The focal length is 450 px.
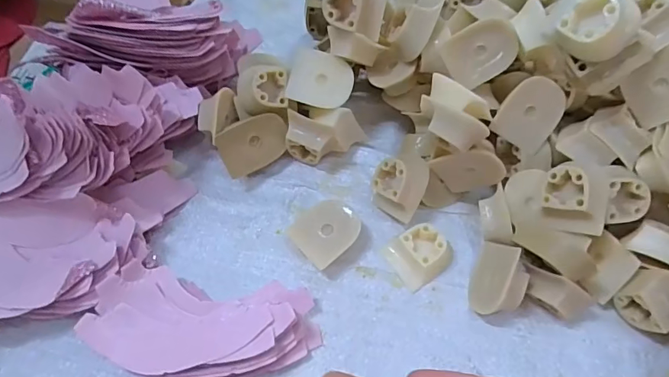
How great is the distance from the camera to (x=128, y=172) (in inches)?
13.86

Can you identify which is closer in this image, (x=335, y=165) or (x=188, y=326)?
(x=188, y=326)

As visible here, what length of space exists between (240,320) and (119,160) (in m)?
0.141

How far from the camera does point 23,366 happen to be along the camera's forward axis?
29.9 centimetres

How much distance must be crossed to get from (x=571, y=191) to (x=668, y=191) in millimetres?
64

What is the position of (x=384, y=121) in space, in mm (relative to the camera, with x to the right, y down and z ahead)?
(45, -61, 410)

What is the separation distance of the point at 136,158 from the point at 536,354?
12.77 inches

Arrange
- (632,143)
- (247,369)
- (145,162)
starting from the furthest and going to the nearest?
(145,162) > (632,143) > (247,369)

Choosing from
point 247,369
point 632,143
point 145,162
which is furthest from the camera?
point 145,162

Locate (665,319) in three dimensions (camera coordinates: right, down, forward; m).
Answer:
(0.211, 0.084, 0.289)

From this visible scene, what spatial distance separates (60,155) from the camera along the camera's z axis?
0.963 feet

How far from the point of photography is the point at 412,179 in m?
0.335

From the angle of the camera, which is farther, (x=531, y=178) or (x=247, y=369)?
(x=531, y=178)

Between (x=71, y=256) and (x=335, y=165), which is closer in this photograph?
(x=71, y=256)

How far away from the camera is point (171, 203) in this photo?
0.356m

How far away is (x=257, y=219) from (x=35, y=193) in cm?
15.3

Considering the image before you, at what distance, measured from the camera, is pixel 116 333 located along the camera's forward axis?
0.291 meters

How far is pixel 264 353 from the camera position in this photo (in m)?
0.285

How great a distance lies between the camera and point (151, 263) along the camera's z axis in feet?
1.099

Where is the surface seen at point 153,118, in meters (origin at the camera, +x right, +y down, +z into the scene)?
(-0.130, -0.050, 0.324)

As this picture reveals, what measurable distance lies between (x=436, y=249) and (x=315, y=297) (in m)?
0.094

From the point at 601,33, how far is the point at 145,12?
313mm

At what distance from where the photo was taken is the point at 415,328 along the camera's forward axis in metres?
0.318
